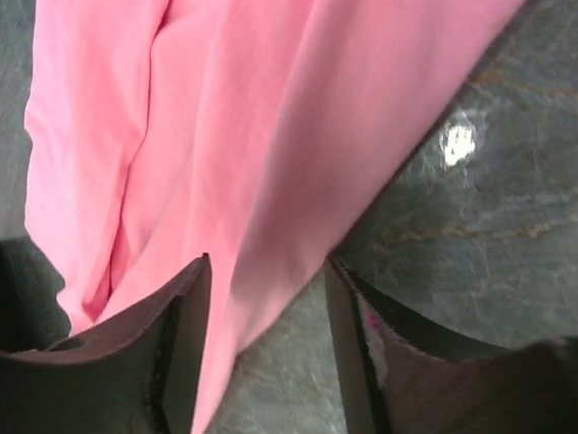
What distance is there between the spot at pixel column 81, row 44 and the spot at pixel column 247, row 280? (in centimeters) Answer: About 14.9 cm.
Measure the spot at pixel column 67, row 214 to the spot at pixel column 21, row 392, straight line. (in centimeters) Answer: Somewhere around 24.3 cm.
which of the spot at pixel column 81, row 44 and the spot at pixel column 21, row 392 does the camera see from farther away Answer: The more distant is the spot at pixel column 81, row 44.
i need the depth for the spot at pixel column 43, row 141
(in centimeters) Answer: I'd say 25.4 cm.
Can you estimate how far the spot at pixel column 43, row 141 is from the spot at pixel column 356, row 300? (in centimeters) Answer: Around 24.6 cm.
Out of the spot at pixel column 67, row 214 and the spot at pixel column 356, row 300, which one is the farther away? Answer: The spot at pixel column 67, row 214, it's more distant.
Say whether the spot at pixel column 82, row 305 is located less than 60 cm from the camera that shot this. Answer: Yes
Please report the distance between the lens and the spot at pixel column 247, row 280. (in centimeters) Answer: Around 15.1 cm.
